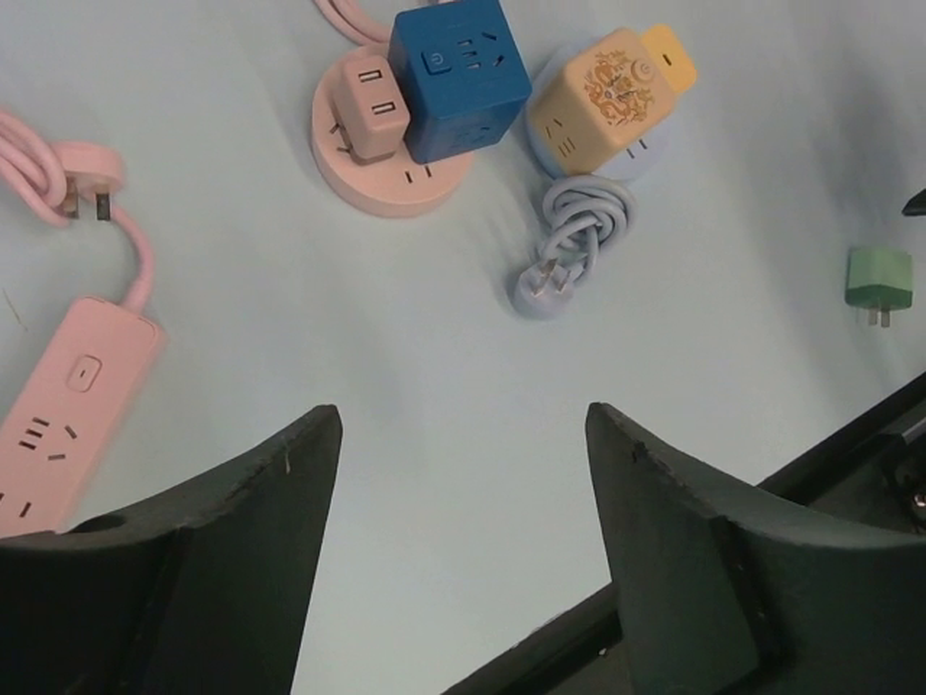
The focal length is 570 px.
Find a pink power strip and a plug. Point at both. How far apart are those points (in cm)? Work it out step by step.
Pink power strip: at (62, 420), depth ~ 28.1 cm
Plug: at (455, 58), depth ~ 28.8 cm
Gap across the image ~ 27.0 cm
Depth gap = 28.8 - 28.1 = 0.7 cm
Distance = sqrt(gap across the image**2 + depth gap**2) = sqrt(27.0**2 + 0.7**2) = 27.0 cm
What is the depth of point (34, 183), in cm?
27.7
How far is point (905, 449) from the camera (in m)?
0.462
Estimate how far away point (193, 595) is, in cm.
7.2
